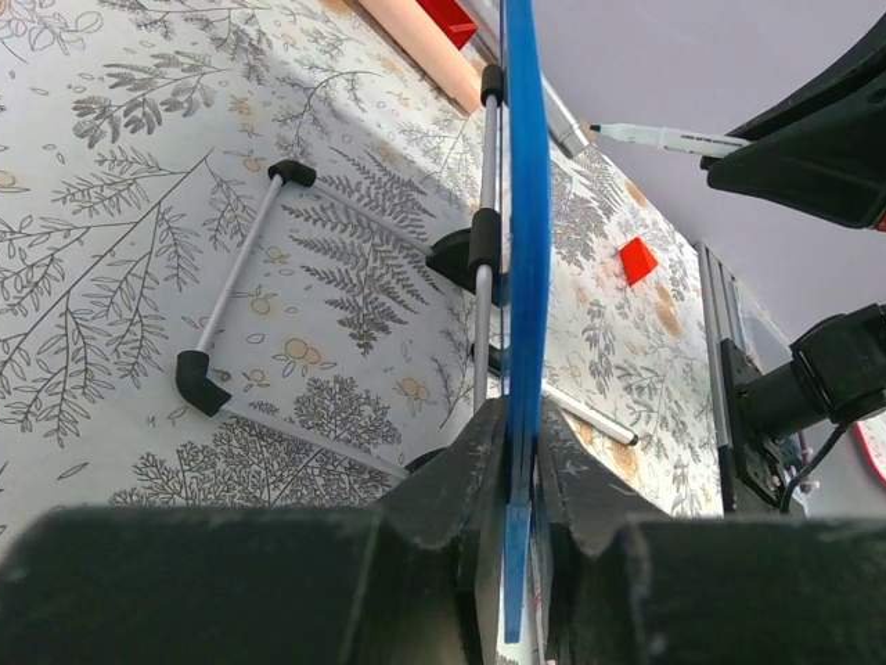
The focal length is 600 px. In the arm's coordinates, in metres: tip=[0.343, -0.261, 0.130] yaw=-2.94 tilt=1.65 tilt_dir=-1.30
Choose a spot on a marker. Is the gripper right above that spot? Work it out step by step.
Marker: pixel (717, 146)
Where the gripper would land: (301, 572)
Gap right in the image ≈ 0.082 m
Gap up in the image ≈ 0.179 m
Image right, in the arm's axes = (cos(yaw), sin(yaw)) = (cos(-2.94), sin(-2.94)) = (-0.980, -0.200)
Image up, in the arm's axes = (-sin(yaw), cos(yaw)) = (0.200, -0.980)
Move = gap right × image right + gap up × image up = 0.082 × (-0.980, -0.200) + 0.179 × (0.200, -0.980) = (-0.045, -0.192) m
Goal = tip + move = (0.343, -0.261) + (-0.045, -0.192) = (0.298, -0.453) m
Length of the move = √((-0.045)² + (-0.192)²) = 0.197 m
Lined up (within 0.02 m)? 0.197 ≥ 0.02, so no
